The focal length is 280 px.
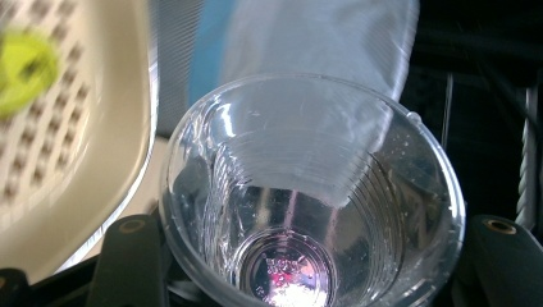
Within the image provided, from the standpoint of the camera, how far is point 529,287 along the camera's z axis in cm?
5.1

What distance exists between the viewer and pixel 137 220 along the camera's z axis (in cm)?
7.2

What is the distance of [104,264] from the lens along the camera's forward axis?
0.186 feet

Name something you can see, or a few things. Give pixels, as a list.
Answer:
- cup (307, 192)
- tray (78, 146)

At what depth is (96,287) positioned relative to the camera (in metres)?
0.05

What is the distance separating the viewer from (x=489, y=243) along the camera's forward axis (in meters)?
0.06

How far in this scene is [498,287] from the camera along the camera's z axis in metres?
0.05

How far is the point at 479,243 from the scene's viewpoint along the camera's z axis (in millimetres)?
63
